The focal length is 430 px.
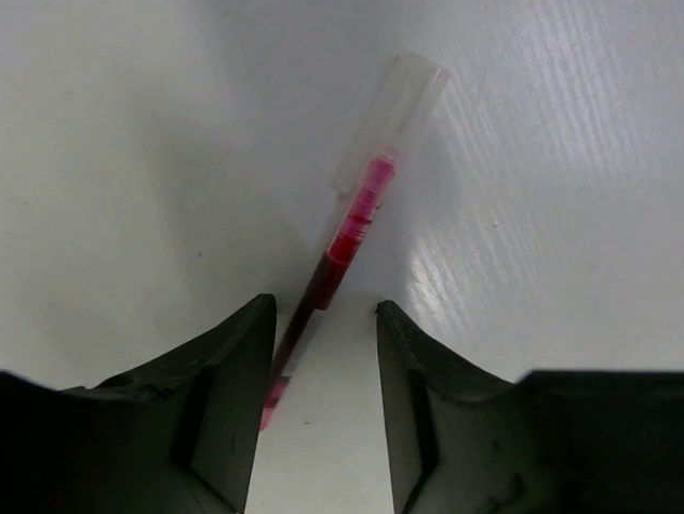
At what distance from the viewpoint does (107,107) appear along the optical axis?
0.13m

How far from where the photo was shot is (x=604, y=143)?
0.14 metres

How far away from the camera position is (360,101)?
13.0 cm

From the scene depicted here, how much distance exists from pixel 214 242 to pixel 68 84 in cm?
6.4

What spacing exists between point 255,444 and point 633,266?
140 mm

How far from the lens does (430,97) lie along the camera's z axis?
130mm

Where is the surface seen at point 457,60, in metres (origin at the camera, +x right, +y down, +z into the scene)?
(0.035, -0.059, 0.126)

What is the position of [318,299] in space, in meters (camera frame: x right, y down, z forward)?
(-0.008, 0.015, 0.151)

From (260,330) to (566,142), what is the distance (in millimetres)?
112

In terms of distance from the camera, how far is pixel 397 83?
12.9 centimetres

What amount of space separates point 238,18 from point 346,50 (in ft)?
0.11

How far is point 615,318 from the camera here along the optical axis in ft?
0.51

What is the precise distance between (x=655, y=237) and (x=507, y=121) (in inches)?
2.69

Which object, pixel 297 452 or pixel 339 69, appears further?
pixel 297 452

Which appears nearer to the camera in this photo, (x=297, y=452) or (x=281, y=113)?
(x=281, y=113)

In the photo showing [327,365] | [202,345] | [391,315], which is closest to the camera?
[202,345]

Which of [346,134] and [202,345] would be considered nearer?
[202,345]

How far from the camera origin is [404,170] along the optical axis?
5.40 inches

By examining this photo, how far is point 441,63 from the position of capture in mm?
127

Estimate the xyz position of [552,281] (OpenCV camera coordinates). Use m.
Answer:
(0.075, 0.009, 0.151)

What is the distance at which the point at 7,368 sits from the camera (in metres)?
0.16

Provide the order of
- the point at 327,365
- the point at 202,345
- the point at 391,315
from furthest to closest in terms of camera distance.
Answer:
the point at 327,365, the point at 391,315, the point at 202,345

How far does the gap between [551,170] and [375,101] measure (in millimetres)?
62
